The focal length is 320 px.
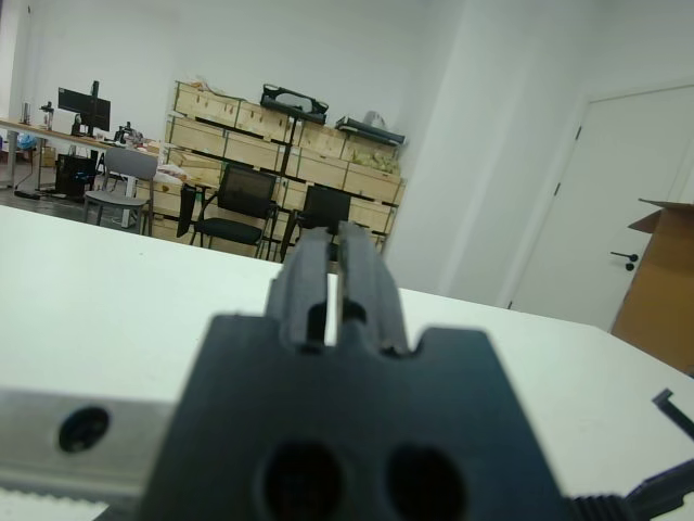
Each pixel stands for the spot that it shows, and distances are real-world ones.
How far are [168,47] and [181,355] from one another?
164.62 inches

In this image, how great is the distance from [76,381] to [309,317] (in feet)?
0.841

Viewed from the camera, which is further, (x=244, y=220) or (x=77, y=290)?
(x=244, y=220)

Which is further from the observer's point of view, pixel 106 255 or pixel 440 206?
pixel 440 206

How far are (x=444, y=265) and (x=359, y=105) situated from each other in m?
1.697

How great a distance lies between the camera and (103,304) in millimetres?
349

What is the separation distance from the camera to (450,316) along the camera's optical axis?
0.617m

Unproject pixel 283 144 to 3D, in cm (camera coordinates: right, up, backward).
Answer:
(-42.7, 105.6, -287.1)

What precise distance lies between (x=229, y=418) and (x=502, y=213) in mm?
2893

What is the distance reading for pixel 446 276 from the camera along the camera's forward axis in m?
2.701

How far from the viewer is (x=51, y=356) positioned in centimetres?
25.3

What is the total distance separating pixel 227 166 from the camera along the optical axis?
2.635 metres

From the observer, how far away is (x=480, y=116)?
8.033 feet

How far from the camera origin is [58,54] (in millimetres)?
3267

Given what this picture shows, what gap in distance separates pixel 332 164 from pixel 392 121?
81.6 centimetres

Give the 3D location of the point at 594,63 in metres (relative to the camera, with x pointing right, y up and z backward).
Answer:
(1.923, 1.451, -2.264)

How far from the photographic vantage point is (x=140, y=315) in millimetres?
349

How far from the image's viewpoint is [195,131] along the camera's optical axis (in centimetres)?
278.0

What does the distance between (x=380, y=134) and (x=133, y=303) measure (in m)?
2.751

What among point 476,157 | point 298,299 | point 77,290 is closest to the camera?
point 298,299

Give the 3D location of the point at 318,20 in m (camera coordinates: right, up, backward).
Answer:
(-0.115, 2.168, -2.845)

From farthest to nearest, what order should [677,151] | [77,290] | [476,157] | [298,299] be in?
1. [476,157]
2. [677,151]
3. [77,290]
4. [298,299]

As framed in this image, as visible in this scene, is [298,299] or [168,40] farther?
[168,40]
